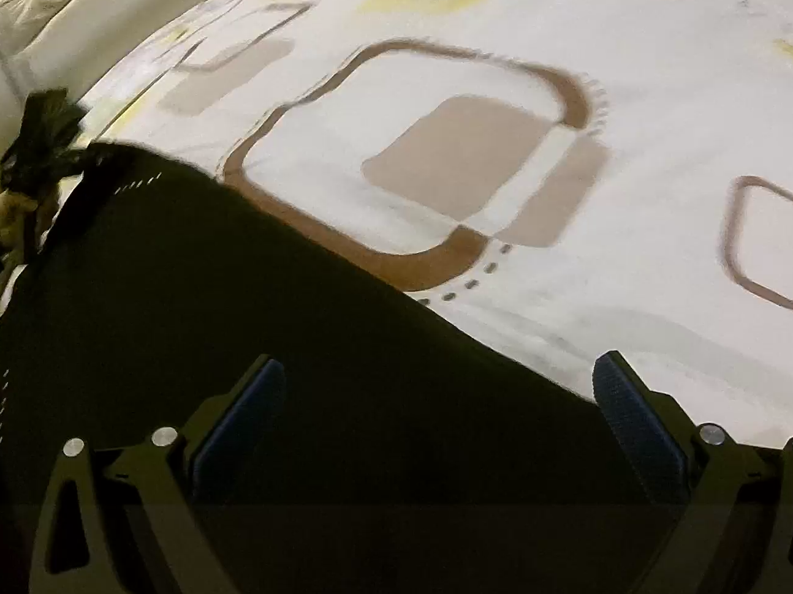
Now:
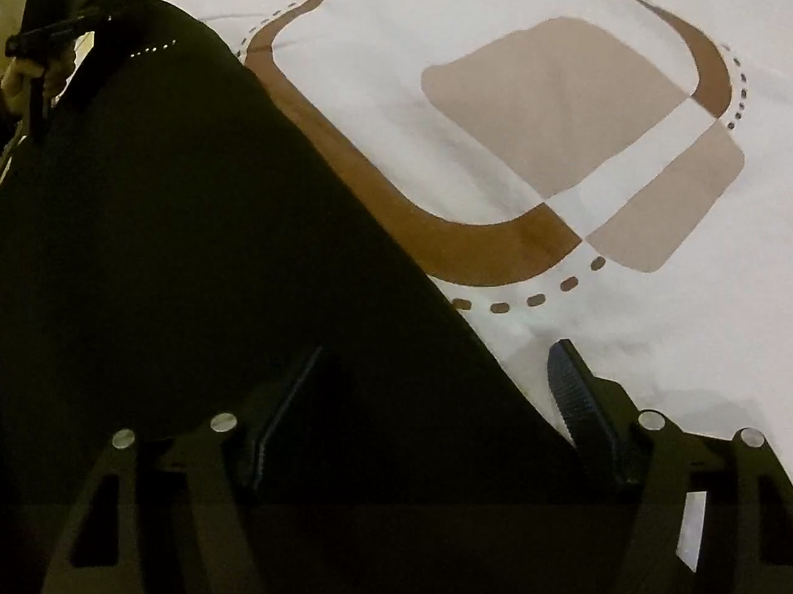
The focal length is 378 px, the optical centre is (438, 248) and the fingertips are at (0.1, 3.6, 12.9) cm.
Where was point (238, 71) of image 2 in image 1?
[222, 190]
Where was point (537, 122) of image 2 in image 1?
[447, 176]
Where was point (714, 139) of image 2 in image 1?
[581, 147]
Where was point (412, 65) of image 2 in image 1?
[353, 162]
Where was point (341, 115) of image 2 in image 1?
[310, 205]
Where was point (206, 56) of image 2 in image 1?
[190, 181]
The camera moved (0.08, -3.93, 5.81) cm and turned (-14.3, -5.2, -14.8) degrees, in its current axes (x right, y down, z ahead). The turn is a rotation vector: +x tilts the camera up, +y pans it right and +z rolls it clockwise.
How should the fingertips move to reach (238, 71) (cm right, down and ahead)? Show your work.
Same point in image 1: (222, 190)
Lens distortion: too large to triangulate
Depth ≈ 17.8 cm
Right of the camera ≈ -11.6 cm
Down from the camera ≈ -10.3 cm
Offset = (right, down, depth) − fingertips = (-11.6, -10.3, 17.8) − (0.1, 3.6, 12.9) = (-11.7, -13.9, 4.9) cm
Would the fingertips close on that exact spot? no
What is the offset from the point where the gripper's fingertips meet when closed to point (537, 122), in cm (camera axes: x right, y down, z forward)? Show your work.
Same point in image 1: (447, 176)
Lens distortion: too large to triangulate
Depth ≈ 15.2 cm
Right of the camera ≈ 4.3 cm
Down from the camera ≈ -5.5 cm
Offset = (right, down, depth) − fingertips = (4.3, -5.5, 15.2) − (0.1, 3.6, 12.9) = (4.2, -9.1, 2.3) cm
Would the fingertips close on that exact spot? no
